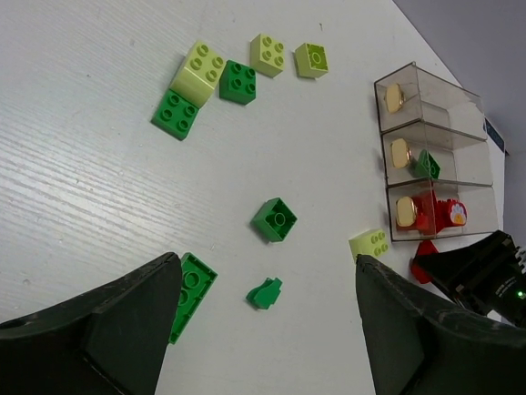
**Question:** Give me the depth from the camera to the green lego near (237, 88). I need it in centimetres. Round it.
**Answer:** approximately 34 cm

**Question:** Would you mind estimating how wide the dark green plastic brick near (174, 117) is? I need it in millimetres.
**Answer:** approximately 30 mm

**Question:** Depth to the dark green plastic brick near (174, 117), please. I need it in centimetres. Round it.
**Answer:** approximately 31 cm

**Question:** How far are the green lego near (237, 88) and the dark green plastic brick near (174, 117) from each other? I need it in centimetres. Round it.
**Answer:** approximately 7 cm

